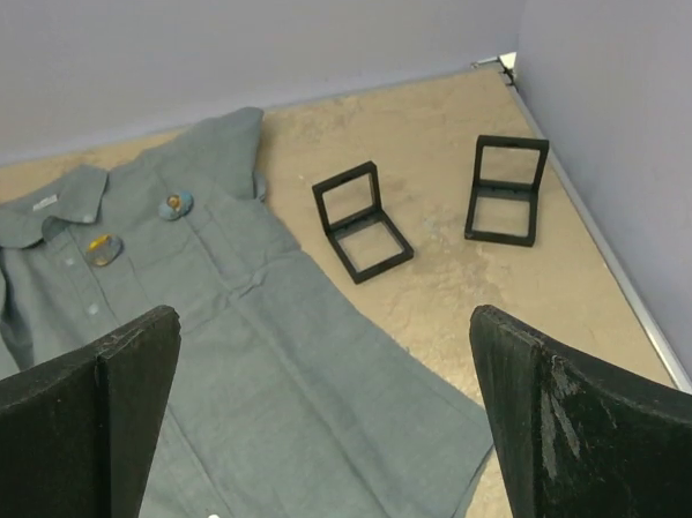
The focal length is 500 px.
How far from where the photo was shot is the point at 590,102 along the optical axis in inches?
20.25

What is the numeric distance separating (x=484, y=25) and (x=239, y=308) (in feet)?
1.629

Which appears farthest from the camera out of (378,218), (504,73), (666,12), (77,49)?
(504,73)

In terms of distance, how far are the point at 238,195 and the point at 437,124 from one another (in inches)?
10.42

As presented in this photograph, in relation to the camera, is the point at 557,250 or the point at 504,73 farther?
the point at 504,73

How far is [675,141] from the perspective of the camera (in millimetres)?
399

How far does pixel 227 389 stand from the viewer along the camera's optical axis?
45.3 centimetres

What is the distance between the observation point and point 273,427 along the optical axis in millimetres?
427

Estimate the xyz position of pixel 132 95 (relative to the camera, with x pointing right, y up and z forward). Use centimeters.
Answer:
(-29.5, 22.6, 67.9)

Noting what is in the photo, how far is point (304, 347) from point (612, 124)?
36.0 cm

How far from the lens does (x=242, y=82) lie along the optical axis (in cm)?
69.0

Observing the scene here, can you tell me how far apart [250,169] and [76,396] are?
0.539 m

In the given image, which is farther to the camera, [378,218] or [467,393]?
[378,218]

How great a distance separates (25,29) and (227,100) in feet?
0.834

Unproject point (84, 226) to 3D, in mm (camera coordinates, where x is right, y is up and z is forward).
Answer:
(-323, 40, 608)

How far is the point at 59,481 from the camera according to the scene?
82mm

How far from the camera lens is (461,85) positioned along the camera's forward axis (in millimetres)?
678

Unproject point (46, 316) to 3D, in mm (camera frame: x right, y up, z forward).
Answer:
(-323, -62, 527)

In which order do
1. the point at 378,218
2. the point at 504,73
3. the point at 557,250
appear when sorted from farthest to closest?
the point at 504,73 > the point at 378,218 > the point at 557,250

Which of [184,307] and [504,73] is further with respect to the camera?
[504,73]

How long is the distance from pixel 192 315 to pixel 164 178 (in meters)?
0.225

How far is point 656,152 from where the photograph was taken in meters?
0.422

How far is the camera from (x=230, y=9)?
61.2 centimetres
